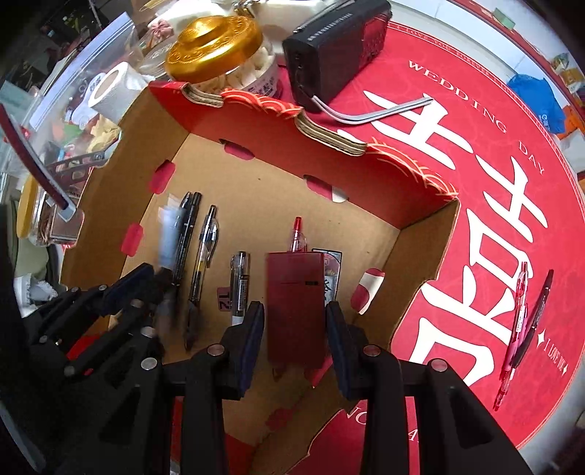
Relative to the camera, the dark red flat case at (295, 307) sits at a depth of 11.6 centimeters.
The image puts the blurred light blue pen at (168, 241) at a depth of 18.7 centimeters.
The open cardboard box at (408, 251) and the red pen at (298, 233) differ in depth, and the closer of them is the open cardboard box.
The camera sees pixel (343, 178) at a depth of 14.4 centimeters.
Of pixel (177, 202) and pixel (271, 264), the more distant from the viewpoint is pixel (177, 202).
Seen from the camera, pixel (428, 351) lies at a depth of 16.4 centimeters.
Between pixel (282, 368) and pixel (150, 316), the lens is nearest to pixel (150, 316).
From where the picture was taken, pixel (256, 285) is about 18.2 centimeters away.
